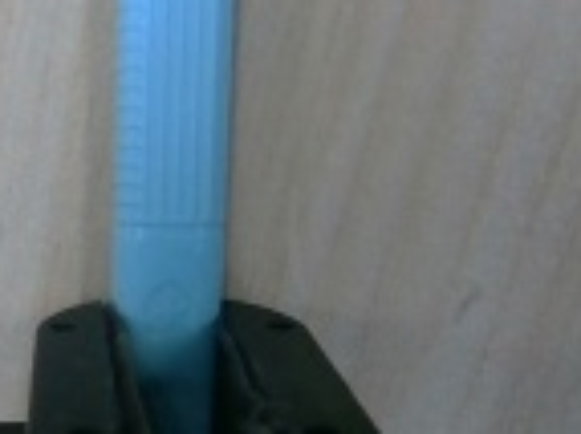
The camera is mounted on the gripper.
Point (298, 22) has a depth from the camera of 4 inches.
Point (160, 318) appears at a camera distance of 4 inches.
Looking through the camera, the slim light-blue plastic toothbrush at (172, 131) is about 3 inches away.
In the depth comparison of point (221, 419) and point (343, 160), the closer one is point (221, 419).
